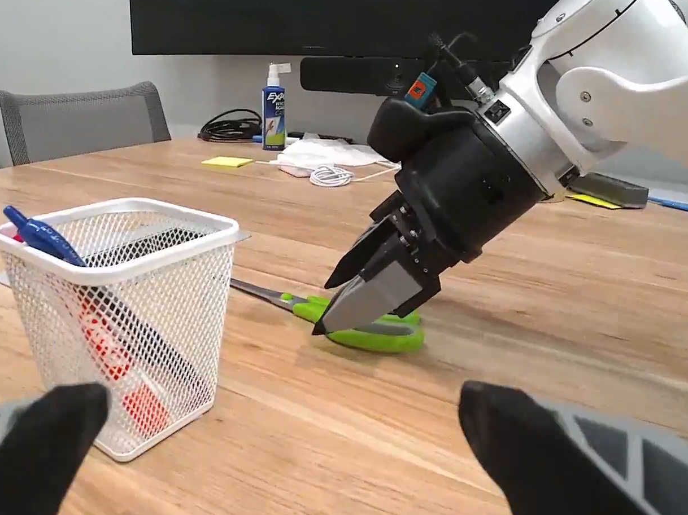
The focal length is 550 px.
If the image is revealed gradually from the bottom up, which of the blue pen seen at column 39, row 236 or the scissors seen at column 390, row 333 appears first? the scissors
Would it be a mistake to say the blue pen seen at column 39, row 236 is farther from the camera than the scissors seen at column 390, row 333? yes
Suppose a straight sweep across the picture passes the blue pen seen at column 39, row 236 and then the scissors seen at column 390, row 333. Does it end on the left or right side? right
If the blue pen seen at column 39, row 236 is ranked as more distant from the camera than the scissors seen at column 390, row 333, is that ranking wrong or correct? wrong
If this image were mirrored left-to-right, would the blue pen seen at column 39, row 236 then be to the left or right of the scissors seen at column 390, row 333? right
